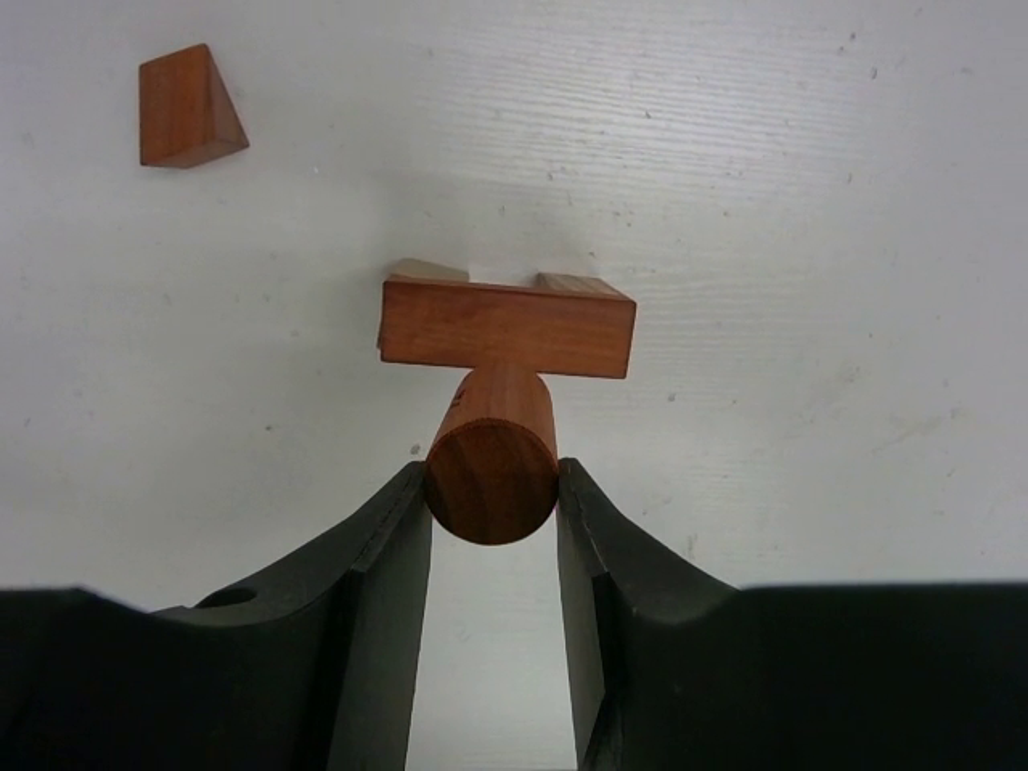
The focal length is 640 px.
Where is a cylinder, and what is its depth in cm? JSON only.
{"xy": [490, 466], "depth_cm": 13.4}
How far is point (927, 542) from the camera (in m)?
0.35
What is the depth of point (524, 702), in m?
0.36
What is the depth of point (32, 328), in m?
0.28
